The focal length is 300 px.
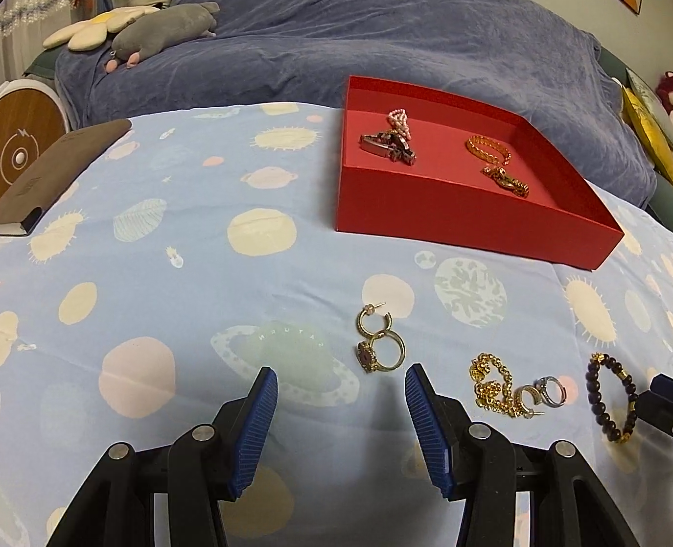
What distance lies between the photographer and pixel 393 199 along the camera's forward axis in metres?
0.173

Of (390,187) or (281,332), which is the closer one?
(281,332)

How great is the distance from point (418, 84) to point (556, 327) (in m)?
0.713

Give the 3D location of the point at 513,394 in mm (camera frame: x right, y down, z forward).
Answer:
(95, 63, 132)

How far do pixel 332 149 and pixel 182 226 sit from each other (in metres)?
0.154

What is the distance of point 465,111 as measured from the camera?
0.328 meters

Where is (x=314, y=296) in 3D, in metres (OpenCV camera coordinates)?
(-0.011, 0.012, 0.161)

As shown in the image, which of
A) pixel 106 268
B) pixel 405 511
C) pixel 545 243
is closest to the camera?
pixel 405 511

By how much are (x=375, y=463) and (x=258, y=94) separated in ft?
2.706

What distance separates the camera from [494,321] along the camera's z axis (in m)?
0.162

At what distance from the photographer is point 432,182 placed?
16.1 cm

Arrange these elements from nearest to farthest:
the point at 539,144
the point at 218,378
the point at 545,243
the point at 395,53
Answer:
the point at 218,378
the point at 545,243
the point at 539,144
the point at 395,53

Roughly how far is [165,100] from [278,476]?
3.082 feet

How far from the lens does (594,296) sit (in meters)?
0.186

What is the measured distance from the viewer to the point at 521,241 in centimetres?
18.8

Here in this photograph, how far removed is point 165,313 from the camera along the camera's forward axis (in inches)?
5.72

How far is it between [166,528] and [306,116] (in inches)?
15.03

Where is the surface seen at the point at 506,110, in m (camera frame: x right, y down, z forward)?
(0.222, -0.222, 0.315)

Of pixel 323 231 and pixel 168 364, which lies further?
pixel 323 231

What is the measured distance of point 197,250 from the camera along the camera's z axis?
176mm

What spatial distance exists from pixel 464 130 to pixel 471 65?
71.2 centimetres

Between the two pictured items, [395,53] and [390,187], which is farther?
[395,53]

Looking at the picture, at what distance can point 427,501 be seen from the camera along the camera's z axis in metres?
0.098
